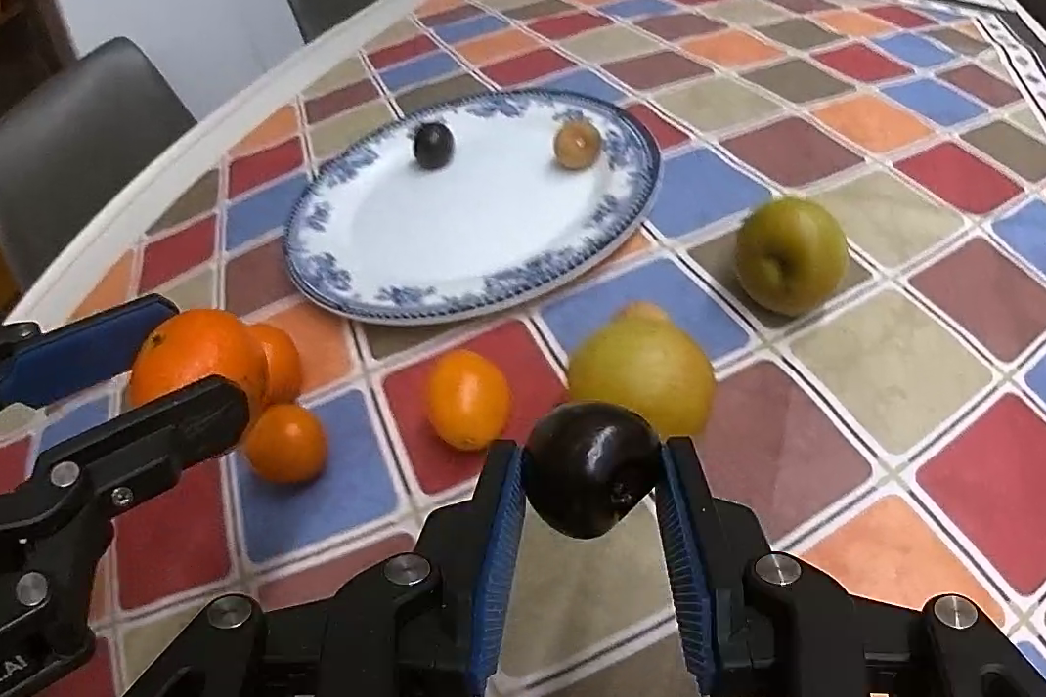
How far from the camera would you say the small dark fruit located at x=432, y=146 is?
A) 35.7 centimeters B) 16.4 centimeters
A
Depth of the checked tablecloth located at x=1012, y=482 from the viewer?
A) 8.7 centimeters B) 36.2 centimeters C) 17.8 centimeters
C
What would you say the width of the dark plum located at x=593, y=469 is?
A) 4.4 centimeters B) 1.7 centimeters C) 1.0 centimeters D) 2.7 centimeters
D
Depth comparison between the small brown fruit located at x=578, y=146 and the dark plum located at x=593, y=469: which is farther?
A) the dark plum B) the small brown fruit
B
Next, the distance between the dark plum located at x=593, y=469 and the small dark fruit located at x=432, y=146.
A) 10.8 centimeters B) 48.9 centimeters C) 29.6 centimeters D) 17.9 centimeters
C
